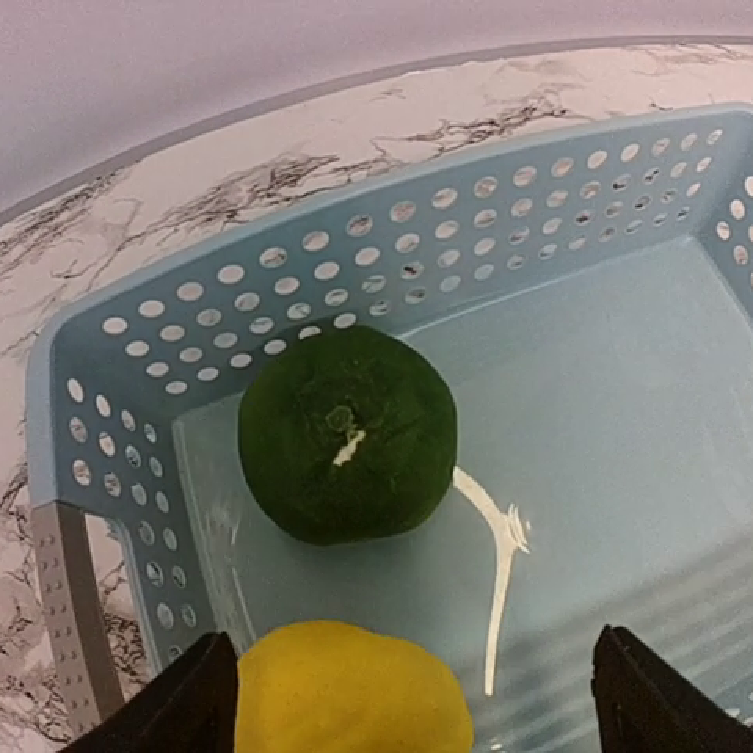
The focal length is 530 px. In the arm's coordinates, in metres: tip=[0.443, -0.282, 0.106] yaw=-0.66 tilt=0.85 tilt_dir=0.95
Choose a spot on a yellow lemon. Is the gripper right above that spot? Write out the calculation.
Yellow lemon: at (345, 691)
Where the gripper would land: (428, 640)
Gap right in the picture ≈ -0.020 m
Gap up in the picture ≈ -0.012 m
Picture right, in the arm's axes = (cos(yaw), sin(yaw)) = (cos(-0.66), sin(-0.66)) = (0.790, -0.613)
Picture up, in the arm's axes = (-sin(yaw), cos(yaw)) = (0.613, 0.790)
Move = gap right · picture right + gap up · picture up = -0.020 · (0.790, -0.613) + (-0.012) · (0.613, 0.790) = (-0.023, 0.003) m
Goal = tip + move = (0.443, -0.282) + (-0.023, 0.003) = (0.420, -0.279) m
Distance to move = √((-0.023)² + 0.003²) = 0.023 m
Lined up (within 0.02 m)? 0.023 ≥ 0.02, so no
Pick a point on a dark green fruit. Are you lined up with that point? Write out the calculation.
Dark green fruit: at (345, 435)
Where the gripper would land: (428, 640)
Gap right in the picture ≈ -0.021 m
Gap up in the picture ≈ 0.061 m
Picture right, in the arm's axes = (cos(yaw), sin(yaw)) = (cos(-0.66), sin(-0.66)) = (0.790, -0.613)
Picture up, in the arm's axes = (-sin(yaw), cos(yaw)) = (0.613, 0.790)
Move = gap right · picture right + gap up · picture up = -0.021 · (0.790, -0.613) + 0.061 · (0.613, 0.790) = (0.021, 0.061) m
Goal = tip + move = (0.443, -0.282) + (0.021, 0.061) = (0.464, -0.221) m
Distance to move = √(0.021² + 0.061²) = 0.065 m
Lined up (within 0.02 m)? 0.065 ≥ 0.02, so no
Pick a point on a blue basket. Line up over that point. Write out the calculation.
Blue basket: at (447, 174)
Where the gripper would land: (428, 640)
Gap right in the picture ≈ 0.012 m
Gap up in the picture ≈ 0.137 m
Picture right, in the arm's axes = (cos(yaw), sin(yaw)) = (cos(-0.66), sin(-0.66)) = (0.790, -0.613)
Picture up, in the arm's axes = (-sin(yaw), cos(yaw)) = (0.613, 0.790)
Move = gap right · picture right + gap up · picture up = 0.012 · (0.790, -0.613) + 0.137 · (0.613, 0.790) = (0.093, 0.101) m
Goal = tip + move = (0.443, -0.282) + (0.093, 0.101) = (0.536, -0.181) m
Distance to move = √(0.093² + 0.101²) = 0.137 m
Lined up before the move (within 0.02 m)? 0.137 ≥ 0.02, so no
